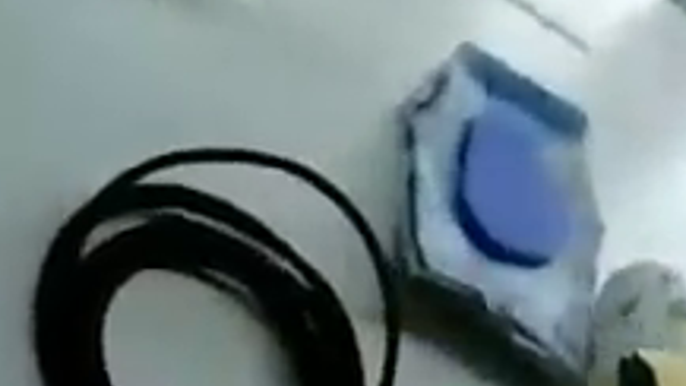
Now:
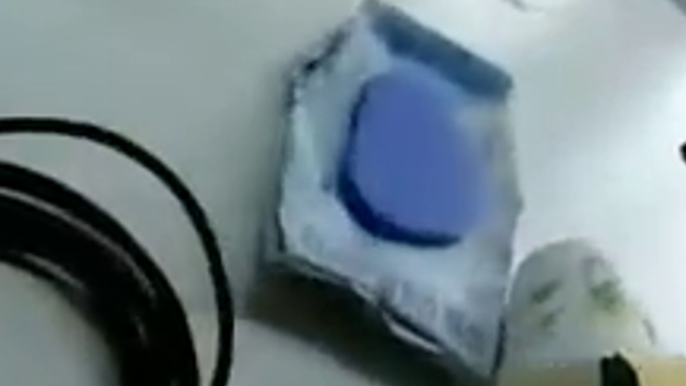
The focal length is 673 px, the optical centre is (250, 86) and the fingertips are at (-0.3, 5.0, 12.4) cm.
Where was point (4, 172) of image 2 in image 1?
[187, 196]
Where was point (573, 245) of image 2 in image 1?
[649, 266]
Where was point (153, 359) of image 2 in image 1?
[325, 361]
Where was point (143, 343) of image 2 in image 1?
[317, 347]
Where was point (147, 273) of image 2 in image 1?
[315, 286]
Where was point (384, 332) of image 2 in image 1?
[505, 339]
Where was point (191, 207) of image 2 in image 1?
[363, 230]
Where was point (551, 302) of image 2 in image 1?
[635, 315]
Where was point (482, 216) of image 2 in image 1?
[570, 239]
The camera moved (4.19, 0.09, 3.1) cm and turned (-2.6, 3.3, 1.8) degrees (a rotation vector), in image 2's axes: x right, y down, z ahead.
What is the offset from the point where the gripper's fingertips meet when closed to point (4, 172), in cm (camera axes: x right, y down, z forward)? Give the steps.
Match in image 1: (187, 196)
Lens distortion: too large to triangulate
Estimated depth: about 19.3 cm
Right of the camera: about -7.4 cm
Down from the camera: about 2.6 cm
Offset = (right, down, depth) - fingertips = (-7.4, 2.6, 19.3) - (-0.3, 5.0, 12.4) = (-7.1, -2.4, 6.9) cm
Between the fingers? no
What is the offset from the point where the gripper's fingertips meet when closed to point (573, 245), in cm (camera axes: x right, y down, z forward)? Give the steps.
Match in image 1: (649, 266)
Lens distortion: too large to triangulate
Estimated depth: about 26.0 cm
Right of the camera: about 13.9 cm
Down from the camera: about 6.8 cm
Offset = (right, down, depth) - fingertips = (13.9, 6.8, 26.0) - (-0.3, 5.0, 12.4) = (14.2, 1.8, 13.6) cm
Between the fingers? no
